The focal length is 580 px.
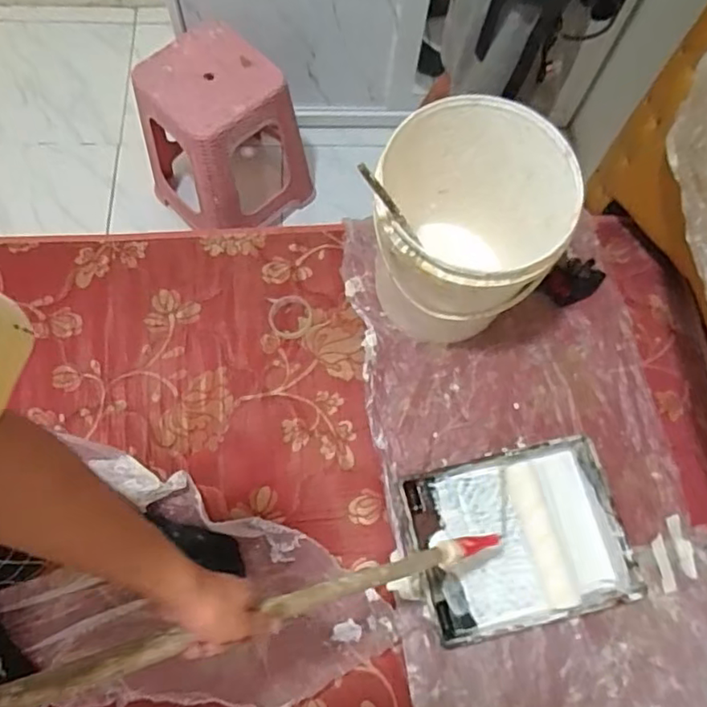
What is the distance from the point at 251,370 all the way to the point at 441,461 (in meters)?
0.40

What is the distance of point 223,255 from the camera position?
1.19m

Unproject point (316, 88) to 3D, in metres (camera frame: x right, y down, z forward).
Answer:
(-0.106, -0.768, 1.686)

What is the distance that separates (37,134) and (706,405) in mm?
1824

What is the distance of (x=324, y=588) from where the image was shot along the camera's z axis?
63.6 centimetres

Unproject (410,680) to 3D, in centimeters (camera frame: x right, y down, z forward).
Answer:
(9.3, 53.0, 94.4)

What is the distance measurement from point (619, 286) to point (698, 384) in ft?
0.79

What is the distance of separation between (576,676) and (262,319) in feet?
2.72

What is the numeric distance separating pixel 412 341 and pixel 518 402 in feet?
0.75

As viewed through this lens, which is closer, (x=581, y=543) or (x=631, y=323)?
(x=581, y=543)

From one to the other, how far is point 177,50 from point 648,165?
101.8cm

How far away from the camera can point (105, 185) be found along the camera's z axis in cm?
170.4

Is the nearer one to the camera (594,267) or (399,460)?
(399,460)

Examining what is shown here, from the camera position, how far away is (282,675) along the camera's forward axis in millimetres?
919

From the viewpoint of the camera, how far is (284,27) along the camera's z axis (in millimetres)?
1512

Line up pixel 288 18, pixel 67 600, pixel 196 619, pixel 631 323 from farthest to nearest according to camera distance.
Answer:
pixel 288 18
pixel 631 323
pixel 67 600
pixel 196 619

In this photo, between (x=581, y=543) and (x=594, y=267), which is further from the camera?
(x=594, y=267)

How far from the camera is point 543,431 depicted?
1074 mm

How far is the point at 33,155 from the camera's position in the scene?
5.522 feet

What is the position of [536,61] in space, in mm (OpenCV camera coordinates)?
(296, -472, 940)

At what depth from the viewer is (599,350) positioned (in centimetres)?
113.1

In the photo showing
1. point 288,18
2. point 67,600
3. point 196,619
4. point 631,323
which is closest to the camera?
point 196,619

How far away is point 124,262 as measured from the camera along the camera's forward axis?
115.6 cm
